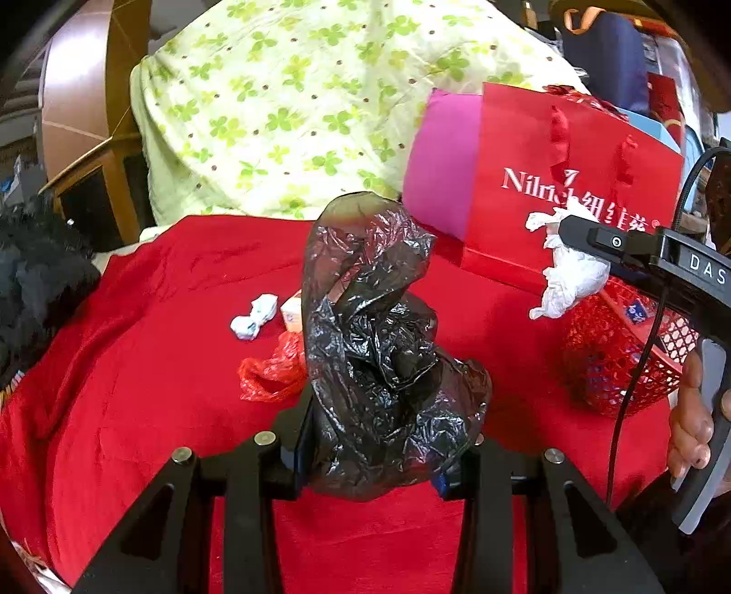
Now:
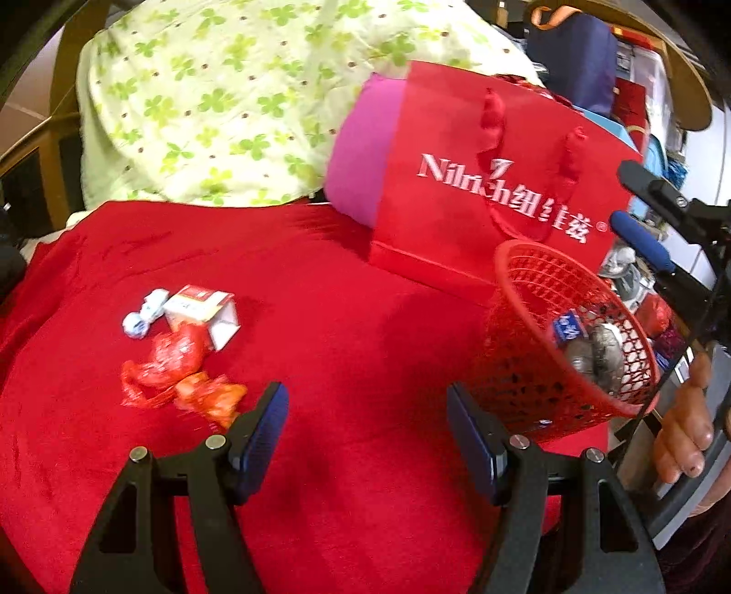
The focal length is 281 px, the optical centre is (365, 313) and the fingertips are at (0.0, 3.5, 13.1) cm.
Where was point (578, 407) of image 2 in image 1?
[655, 379]
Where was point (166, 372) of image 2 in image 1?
[296, 366]
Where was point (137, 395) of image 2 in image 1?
[259, 389]
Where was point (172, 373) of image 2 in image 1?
[301, 368]
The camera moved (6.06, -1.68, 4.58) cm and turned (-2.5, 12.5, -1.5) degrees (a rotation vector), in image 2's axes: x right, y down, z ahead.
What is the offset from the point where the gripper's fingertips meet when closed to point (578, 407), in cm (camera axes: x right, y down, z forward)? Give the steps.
Same point in image 1: (655, 379)
Lens distortion: too large to triangulate
Estimated depth ≈ 16.2 cm
Right of the camera ≈ 16.6 cm
Down from the camera ≈ 7.3 cm
Offset = (right, down, depth) - fingertips = (16.6, 7.3, 16.2) - (0.0, 3.5, 13.1) = (16.6, 3.8, 3.1) cm
Between the fingers? no
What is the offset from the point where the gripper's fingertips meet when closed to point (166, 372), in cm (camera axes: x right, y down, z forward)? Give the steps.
Same point in image 1: (296, 366)
Lens distortion: too large to triangulate
Estimated depth ≈ 21.9 cm
Right of the camera ≈ -19.4 cm
Down from the camera ≈ 5.8 cm
Offset = (right, down, depth) - fingertips = (-19.4, 5.8, 21.9) - (0.0, 3.5, 13.1) = (-19.4, 2.3, 8.8) cm
Between the fingers? no
